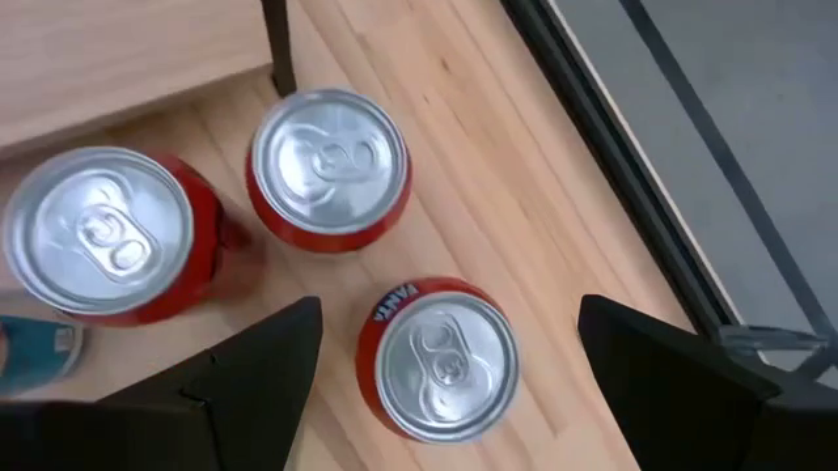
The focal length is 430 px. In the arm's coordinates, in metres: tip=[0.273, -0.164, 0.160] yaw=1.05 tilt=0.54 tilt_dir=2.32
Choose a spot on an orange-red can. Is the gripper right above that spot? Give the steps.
Orange-red can: at (439, 366)
Spot straight below the gripper: (425, 308)
Gap right in the image ≈ 0.006 m
Gap up in the image ≈ -0.020 m
Image right, in the arm's axes = (cos(yaw), sin(yaw)) = (cos(1.05), sin(1.05)) = (0.498, 0.867)
Image up, in the arm's axes = (-sin(yaw), cos(yaw)) = (-0.867, 0.498)
Move = gap right * image right + gap up * image up = 0.006 * (0.498, 0.867) + (-0.020) * (-0.867, 0.498) = (0.020, -0.005) m
Target = tip + move = (0.273, -0.164) + (0.020, -0.005) = (0.293, -0.169) m
Length of the move = sqrt(0.020^2 + (-0.005)^2) = 0.021 m
Lined up (within 0.02 m)? 0.021 >= 0.02, so no
